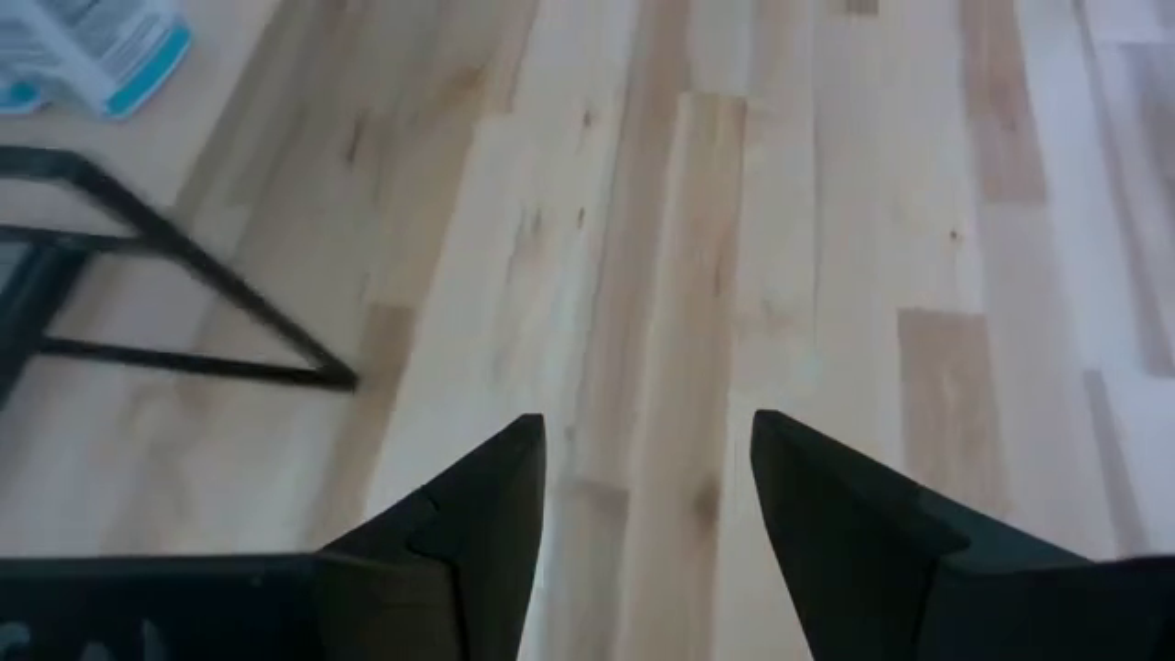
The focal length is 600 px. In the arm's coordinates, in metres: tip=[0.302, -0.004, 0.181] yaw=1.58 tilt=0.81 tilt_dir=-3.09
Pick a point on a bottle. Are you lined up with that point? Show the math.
Bottle: pixel (96, 48)
Where the gripper would land if it went straight down: (635, 558)
Gap right in the picture ≈ -0.178 m
Gap up in the picture ≈ 0.142 m
Picture right, in the arm's axes = (cos(yaw), sin(yaw)) = (cos(1.58), sin(1.58)) = (-0.009, 1.000)
Picture up, in the arm's axes = (-sin(yaw), cos(yaw)) = (-1.000, -0.009)
Move = gap right × picture right + gap up × picture up = -0.178 × (-0.009, 1.000) + 0.142 × (-1.000, -0.009) = (-0.140, -0.179) m
New position = tip + move = (0.302, -0.004) + (-0.140, -0.179) = (0.162, -0.183) m
Length of the move = √((-0.140)² + (-0.179)²) = 0.227 m
Lined up (within 0.02 m)? 0.227 ≥ 0.02, so no
